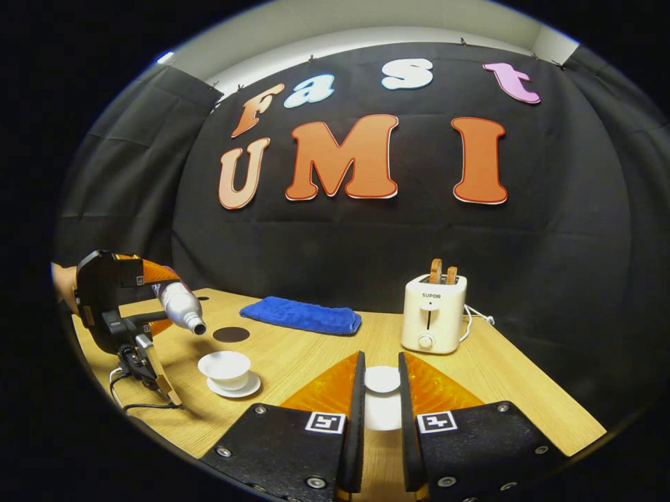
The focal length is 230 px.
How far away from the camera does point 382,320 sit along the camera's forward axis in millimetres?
583

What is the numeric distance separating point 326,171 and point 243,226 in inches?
15.26

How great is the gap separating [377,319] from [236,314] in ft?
1.385

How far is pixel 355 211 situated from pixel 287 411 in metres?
0.579

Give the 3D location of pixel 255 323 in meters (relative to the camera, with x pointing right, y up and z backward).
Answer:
(-0.227, -0.218, -0.555)

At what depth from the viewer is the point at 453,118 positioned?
17.29 inches

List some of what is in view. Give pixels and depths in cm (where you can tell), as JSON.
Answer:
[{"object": "white round teacup lid", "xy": [382, 380]}, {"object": "bottle", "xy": [179, 305]}, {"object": "uncovered white porcelain teacup", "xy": [225, 367], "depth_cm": 23.5}, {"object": "dark round coaster", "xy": [231, 334], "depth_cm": 47.0}, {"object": "wooden tabletop", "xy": [306, 362], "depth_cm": 36.8}, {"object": "folded blue towel", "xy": [301, 315], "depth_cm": 58.2}]

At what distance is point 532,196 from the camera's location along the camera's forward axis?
1.222ft

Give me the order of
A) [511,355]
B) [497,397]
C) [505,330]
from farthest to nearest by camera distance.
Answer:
[505,330], [511,355], [497,397]

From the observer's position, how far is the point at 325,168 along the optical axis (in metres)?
0.629

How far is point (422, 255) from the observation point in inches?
21.64

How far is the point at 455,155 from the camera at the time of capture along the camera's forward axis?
455 millimetres

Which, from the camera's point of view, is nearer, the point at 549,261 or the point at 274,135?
the point at 549,261

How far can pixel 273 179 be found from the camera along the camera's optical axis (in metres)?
0.723

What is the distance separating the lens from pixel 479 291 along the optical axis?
49.1 centimetres

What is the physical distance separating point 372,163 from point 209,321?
67.4cm

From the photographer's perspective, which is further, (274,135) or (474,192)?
(274,135)

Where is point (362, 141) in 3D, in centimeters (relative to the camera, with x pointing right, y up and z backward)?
(6.5, 36.1, -56.9)
